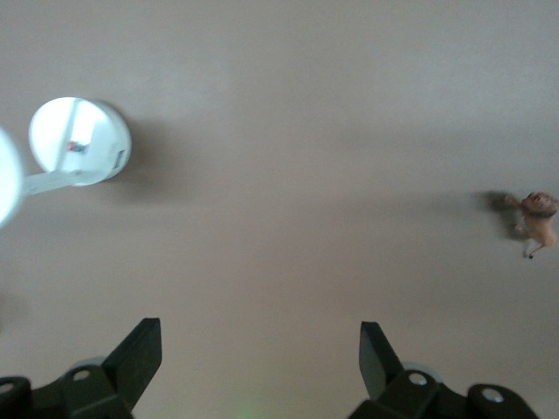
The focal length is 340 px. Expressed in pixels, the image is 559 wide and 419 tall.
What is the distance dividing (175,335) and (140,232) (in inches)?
7.45

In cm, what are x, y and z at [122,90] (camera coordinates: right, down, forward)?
(-22.1, -17.0, 46.6)

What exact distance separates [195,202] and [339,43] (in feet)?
0.98

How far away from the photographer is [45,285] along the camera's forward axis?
553mm

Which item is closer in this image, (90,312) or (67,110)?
(67,110)

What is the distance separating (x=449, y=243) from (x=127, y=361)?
507mm

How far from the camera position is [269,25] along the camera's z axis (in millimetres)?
440

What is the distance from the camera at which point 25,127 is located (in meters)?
0.48

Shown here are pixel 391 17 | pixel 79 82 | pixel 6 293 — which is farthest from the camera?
pixel 6 293

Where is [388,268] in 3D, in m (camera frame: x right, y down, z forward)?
(0.167, 0.087, 0.531)

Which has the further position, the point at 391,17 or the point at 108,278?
the point at 108,278

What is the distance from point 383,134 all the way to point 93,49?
411 millimetres

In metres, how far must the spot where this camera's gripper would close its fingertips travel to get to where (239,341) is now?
0.44

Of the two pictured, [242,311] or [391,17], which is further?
[242,311]

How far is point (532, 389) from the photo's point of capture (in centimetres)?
58.9

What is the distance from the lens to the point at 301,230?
1.694 feet

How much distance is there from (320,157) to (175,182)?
21.6 cm

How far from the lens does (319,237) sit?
519 mm

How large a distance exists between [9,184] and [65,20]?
0.29 m

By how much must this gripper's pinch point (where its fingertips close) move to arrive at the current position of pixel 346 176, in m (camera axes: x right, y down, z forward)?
(0.103, -0.115, 0.329)

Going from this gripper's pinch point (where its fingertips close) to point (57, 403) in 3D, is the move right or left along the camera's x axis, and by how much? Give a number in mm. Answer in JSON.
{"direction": "left", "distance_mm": 55}

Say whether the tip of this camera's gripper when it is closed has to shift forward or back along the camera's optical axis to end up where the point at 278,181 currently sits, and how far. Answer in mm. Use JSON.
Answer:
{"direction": "forward", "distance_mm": 332}

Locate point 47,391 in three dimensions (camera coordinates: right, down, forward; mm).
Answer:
(-73, 55, 104)

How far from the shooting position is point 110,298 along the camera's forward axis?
55.7 centimetres

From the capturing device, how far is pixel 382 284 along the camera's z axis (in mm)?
539

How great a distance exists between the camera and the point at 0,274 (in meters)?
0.55

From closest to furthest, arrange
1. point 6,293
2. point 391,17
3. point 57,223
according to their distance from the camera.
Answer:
1. point 391,17
2. point 57,223
3. point 6,293
